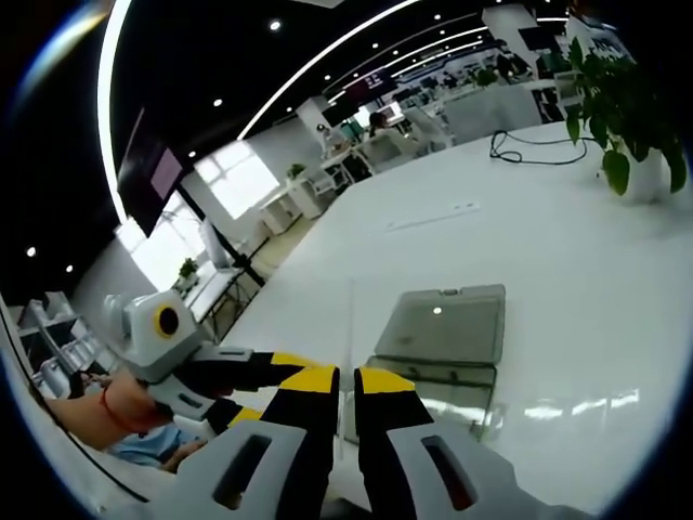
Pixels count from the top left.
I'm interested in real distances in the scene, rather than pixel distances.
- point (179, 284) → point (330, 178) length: 282.9 cm.
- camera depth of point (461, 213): 47.3 cm.
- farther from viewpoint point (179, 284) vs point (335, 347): Point (179, 284).
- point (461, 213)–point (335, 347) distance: 39.8 cm.
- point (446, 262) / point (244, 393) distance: 50.5 cm.
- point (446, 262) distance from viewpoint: 39.3 cm.
